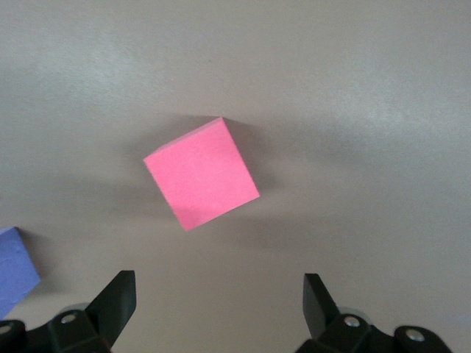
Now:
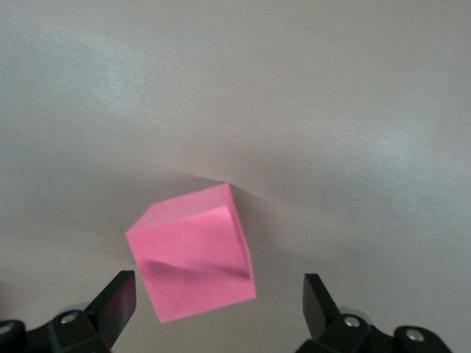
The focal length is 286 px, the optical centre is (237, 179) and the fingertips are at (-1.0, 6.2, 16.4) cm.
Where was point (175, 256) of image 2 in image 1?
[187, 171]
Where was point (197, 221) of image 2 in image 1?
[201, 139]
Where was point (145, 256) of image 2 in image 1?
[162, 175]
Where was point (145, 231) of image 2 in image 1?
[159, 154]
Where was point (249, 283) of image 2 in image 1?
[252, 183]
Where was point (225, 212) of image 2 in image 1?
[222, 127]
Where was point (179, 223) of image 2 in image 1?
[187, 143]
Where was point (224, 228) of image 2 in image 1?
[224, 140]
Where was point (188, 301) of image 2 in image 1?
[204, 208]
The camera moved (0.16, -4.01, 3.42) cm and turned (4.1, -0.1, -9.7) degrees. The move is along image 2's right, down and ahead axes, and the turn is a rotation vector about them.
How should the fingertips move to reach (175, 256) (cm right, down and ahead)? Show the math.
Same point in image 1: (187, 171)
Lens distortion: small
With the camera's turn undone = (187, 171) rotated by (-4.1, 0.1, 9.7) degrees = (188, 183)
Shift in y = 183 − 256 = -73 px
Pixels from centre = 183 − 179 = 4 px
Depth = (focal length × move down − pixels from centre × move ahead) / shift = (286 × (-4.01) − 4 × 3.42) / (-73) = (-1146.86 − 13.68) / (-73) = -1160.54 / (-73) = 15.9 cm
Right of the camera = (x − centre x) × depth / focal length = (175 − 237) × 15.9 / 286 = -3.4 cm
Down from the camera = (y − centre y) × depth / focal length = (256 − 179) × 15.9 / 286 = 4.3 cm
Offset = (right, down, depth) − fingertips = (-3.4, 4.3, 15.9) − (-1.0, 6.2, 16.4) = (-2.4, -1.9, -0.5) cm
Between the fingers? no
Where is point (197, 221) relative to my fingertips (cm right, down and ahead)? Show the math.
Same point in image 1: (201, 139)
Lens distortion: small
With the camera's turn undone = (201, 139) rotated by (-4.1, 0.1, 9.7) degrees = (207, 154)
Shift in y = 154 − 221 = -67 px
Pixels from centre = 154 − 179 = -25 px
Depth = (focal length × move down − pixels from centre × move ahead) / shift = (286 × (-4.01) − (-25) × 3.42) / (-67) = (-1146.86 − (-85.5)) / (-67) = -1061.36 / (-67) = 15.8 cm
Right of the camera = (x − centre x) × depth / focal length = (197 − 237) × 15.8 / 286 = -2.2 cm
Down from the camera = (y − centre y) × depth / focal length = (221 − 179) × 15.8 / 286 = 2.3 cm
Offset = (right, down, depth) − fingertips = (-2.2, 2.3, 15.8) − (-1.0, 6.2, 16.4) = (-1.2, -3.9, -0.6) cm
Between the fingers? no
